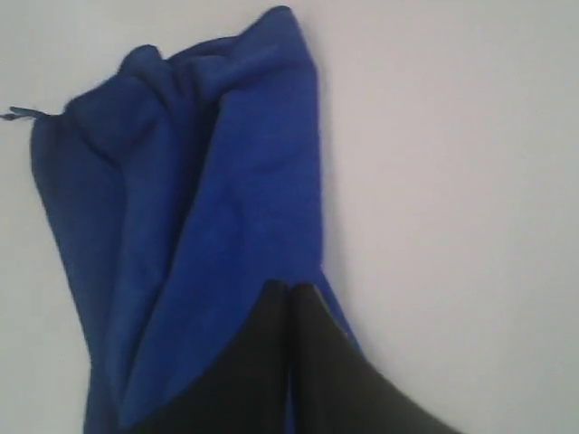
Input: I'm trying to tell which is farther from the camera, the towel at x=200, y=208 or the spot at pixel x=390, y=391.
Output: the towel at x=200, y=208
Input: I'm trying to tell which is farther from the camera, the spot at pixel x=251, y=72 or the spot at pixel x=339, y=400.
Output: the spot at pixel x=251, y=72
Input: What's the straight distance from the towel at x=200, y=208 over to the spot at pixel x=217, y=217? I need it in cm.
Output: about 1.3cm
